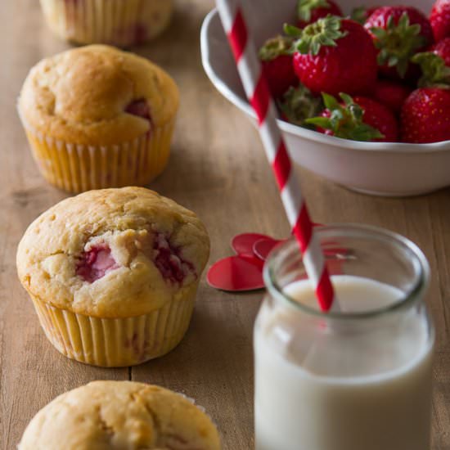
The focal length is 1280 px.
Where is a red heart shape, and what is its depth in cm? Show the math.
Position in the image: (236, 273)
Edges: (206, 276), (262, 272)
Size in pixels = √((262 - 206)² + (276 - 272)²) = 56 px
Physical size ≈ 2.3 cm
Distance from the camera = focal length · physical size / size in pixels = 1280 · 2.3 / 56 = 52.6 cm
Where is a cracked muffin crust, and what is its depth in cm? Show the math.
Position in the image: (114, 274)
Edges: (33, 302), (208, 241)
Size in pixels = √((208 - 33)² + (302 - 241)²) = 185 px
Physical size ≈ 6.8 cm
Distance from the camera = focal length · physical size / size in pixels = 1280 · 6.8 / 185 = 47.0 cm
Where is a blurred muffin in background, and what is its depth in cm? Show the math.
Position in the image: (98, 118)
Edges: (18, 106), (172, 128)
Size in pixels = √((172 - 18)² + (128 - 106)²) = 156 px
Physical size ≈ 6.7 cm
Distance from the camera = focal length · physical size / size in pixels = 1280 · 6.7 / 156 = 55.0 cm
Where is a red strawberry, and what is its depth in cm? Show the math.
Position in the image: (335, 56)
Edges: (285, 29), (375, 77)
Size in pixels = √((375 - 285)² + (77 - 29)²) = 102 px
Physical size ≈ 4.2 cm
Distance from the camera = focal length · physical size / size in pixels = 1280 · 4.2 / 102 = 52.7 cm
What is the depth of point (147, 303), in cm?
46.1
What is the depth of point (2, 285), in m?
0.52
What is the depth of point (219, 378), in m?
0.47
